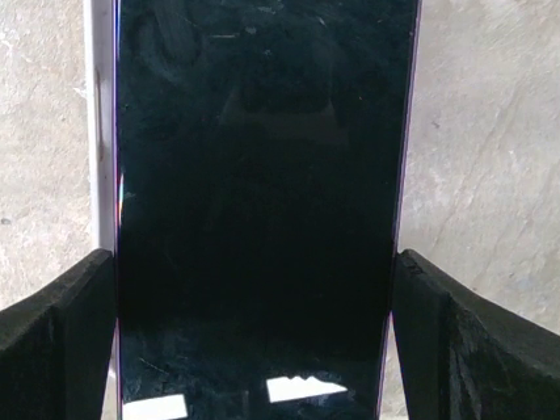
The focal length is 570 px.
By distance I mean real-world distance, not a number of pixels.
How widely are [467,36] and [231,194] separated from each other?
9.4 cm

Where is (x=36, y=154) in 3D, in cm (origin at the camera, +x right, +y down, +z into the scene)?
(-7.8, -1.8, 18.0)

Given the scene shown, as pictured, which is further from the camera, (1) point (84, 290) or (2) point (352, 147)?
(2) point (352, 147)

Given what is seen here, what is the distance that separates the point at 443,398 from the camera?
107 millimetres

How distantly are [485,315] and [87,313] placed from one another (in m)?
0.077

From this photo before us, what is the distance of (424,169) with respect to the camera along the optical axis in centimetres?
19.4

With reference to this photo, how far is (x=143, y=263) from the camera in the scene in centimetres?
14.3

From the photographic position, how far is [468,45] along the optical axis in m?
0.179

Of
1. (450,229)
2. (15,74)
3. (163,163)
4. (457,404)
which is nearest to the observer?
(457,404)

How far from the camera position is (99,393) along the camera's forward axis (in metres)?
0.125

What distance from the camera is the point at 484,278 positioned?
0.694 ft

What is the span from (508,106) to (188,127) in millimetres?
110

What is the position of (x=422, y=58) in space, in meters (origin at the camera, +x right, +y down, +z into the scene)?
(0.045, -0.048, 0.179)

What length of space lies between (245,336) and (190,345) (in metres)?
0.015

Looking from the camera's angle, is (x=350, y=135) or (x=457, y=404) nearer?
(x=457, y=404)

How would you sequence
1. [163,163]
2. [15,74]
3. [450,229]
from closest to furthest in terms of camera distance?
[163,163] → [15,74] → [450,229]

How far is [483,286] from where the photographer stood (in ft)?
0.699

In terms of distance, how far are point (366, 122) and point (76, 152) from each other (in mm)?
96

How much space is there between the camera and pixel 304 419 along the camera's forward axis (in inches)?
6.09

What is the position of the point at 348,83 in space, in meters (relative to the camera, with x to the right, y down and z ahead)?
(0.016, -0.030, 0.137)

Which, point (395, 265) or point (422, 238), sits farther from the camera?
point (422, 238)

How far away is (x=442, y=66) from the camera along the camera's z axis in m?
0.181

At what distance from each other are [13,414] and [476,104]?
0.160 m
